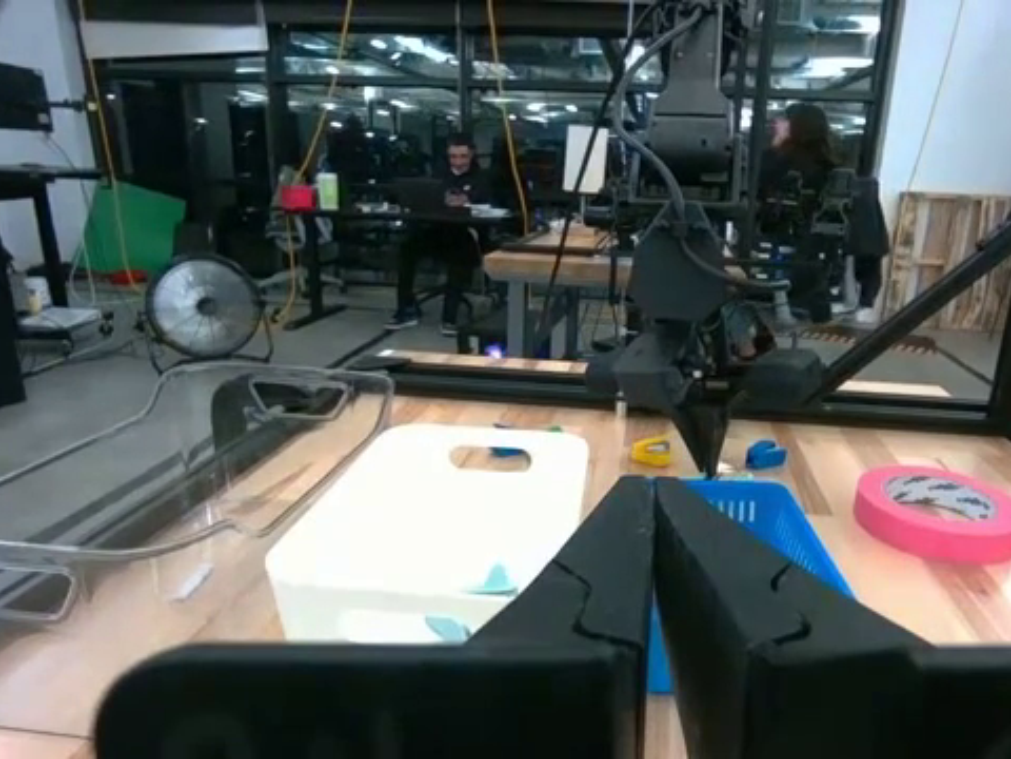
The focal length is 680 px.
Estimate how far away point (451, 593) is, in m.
0.291
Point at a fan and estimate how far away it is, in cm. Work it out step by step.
Location: (203, 298)
Edges: (146, 307), (264, 307)
Size in the image = 264 − 146 = 118 px
Physical size ≈ 57.2 cm
Depth = focal length × physical size ÷ size in the image = 680 × 57.2 ÷ 118 = 329.6 cm
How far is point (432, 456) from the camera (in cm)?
47.8
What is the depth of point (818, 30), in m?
3.928
